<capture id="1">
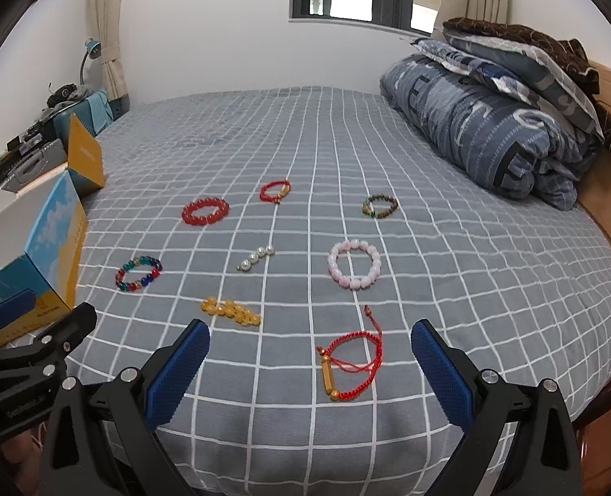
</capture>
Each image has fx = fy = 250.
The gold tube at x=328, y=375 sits 185mm from the camera.
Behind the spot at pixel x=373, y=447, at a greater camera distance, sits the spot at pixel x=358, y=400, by 32mm.
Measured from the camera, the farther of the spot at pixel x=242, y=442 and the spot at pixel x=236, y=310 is the spot at pixel x=236, y=310.
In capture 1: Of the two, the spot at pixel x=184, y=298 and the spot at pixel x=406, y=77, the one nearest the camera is the spot at pixel x=184, y=298.
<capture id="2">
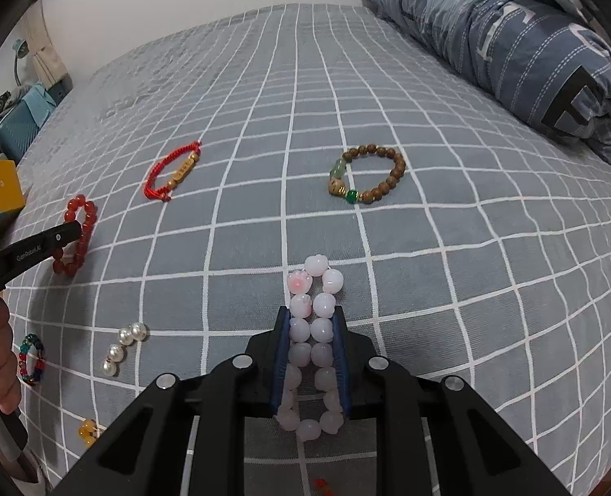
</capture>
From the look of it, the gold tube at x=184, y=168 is 202mm from the camera.
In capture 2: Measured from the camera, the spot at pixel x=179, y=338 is 128mm away.
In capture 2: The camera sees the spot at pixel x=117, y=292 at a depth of 144mm.
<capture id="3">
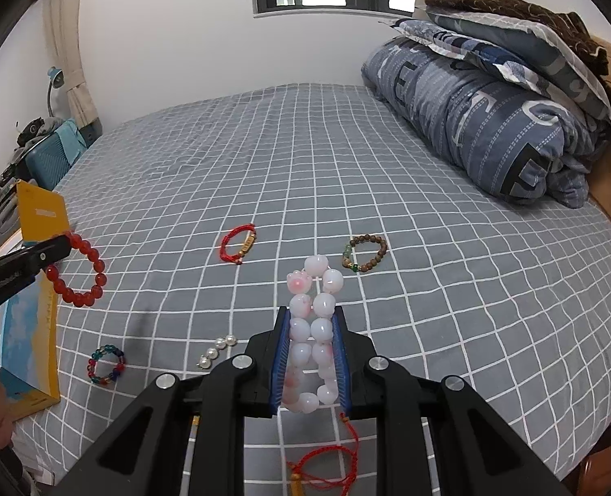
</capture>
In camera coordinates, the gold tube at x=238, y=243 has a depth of 353mm.
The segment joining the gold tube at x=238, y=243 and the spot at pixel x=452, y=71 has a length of 633mm.
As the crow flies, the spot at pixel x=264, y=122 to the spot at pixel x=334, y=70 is 486mm.
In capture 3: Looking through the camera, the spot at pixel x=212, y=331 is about 252mm away.
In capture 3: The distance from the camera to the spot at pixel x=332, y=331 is 107mm.
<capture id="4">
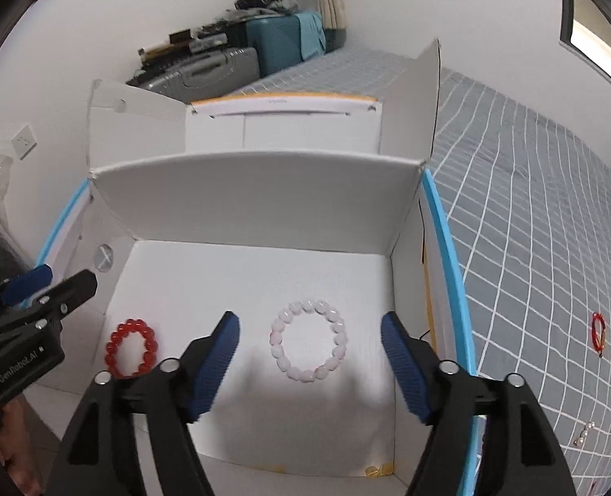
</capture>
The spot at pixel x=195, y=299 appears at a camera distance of 239mm.
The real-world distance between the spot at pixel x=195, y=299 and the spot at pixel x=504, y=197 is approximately 509mm.
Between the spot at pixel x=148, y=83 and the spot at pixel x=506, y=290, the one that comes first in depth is the spot at pixel x=506, y=290.
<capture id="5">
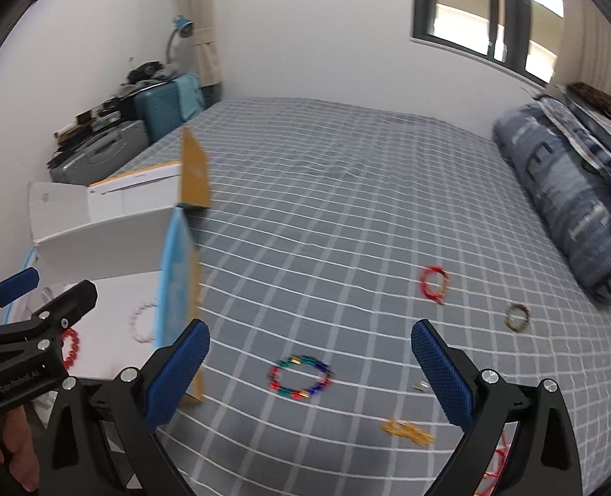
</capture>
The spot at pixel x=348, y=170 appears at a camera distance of 663mm.
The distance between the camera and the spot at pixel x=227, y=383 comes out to 260mm.
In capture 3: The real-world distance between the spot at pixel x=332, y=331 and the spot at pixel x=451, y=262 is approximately 259mm.
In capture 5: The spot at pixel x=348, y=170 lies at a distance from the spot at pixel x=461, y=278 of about 420mm.
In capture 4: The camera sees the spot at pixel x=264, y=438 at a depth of 161mm.
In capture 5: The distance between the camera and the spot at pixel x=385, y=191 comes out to 593mm.
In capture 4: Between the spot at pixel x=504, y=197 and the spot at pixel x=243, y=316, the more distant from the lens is the spot at pixel x=504, y=197.
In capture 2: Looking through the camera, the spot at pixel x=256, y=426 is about 103mm away.
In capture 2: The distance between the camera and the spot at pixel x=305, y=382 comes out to 113mm.
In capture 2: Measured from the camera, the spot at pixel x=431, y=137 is 204mm away.
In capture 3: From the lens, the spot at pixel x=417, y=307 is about 257mm away.
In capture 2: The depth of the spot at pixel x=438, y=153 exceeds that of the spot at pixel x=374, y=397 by 128mm.
